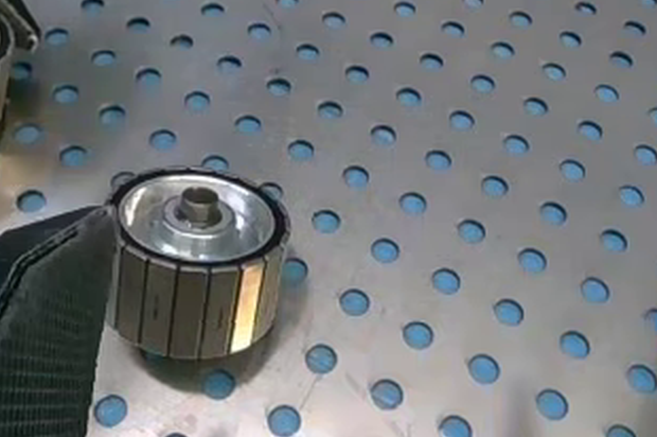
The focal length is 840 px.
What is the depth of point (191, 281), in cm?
14.4
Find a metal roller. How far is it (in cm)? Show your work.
Position in the image: (200, 232)
Opposite edges: (200, 170), (200, 357)
Apparent span = 357 − 170 = 187 px
Actual span ≈ 3.5 cm
Depth = focal length × actual span / apparent span = 840 × 3.5 / 187 = 15.7 cm
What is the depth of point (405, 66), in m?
0.220
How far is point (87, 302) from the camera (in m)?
0.093
